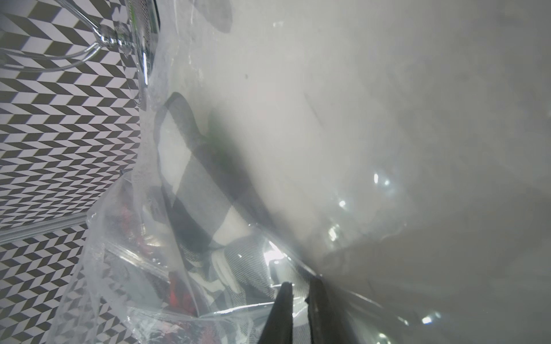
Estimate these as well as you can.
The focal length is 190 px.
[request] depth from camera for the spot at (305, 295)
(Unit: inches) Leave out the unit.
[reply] 3.8
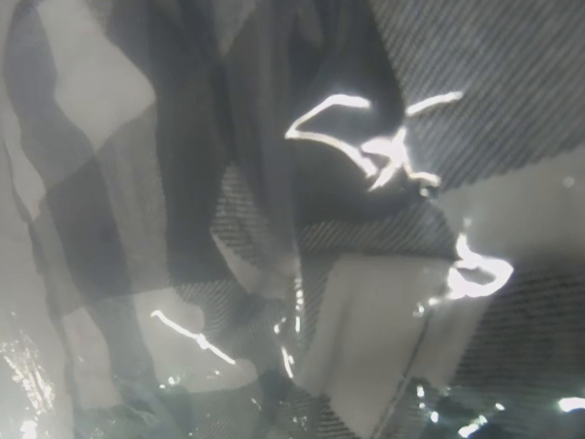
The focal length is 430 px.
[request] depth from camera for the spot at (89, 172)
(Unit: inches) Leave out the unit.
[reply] 4.9
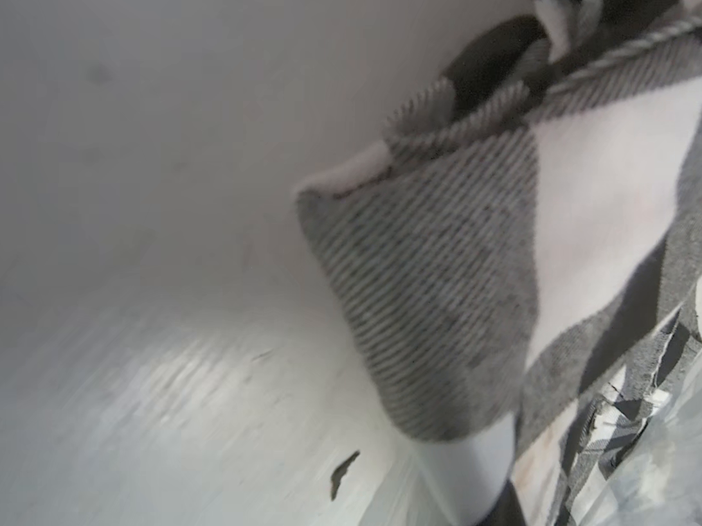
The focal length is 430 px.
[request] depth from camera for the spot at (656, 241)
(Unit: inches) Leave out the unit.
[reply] 3.3
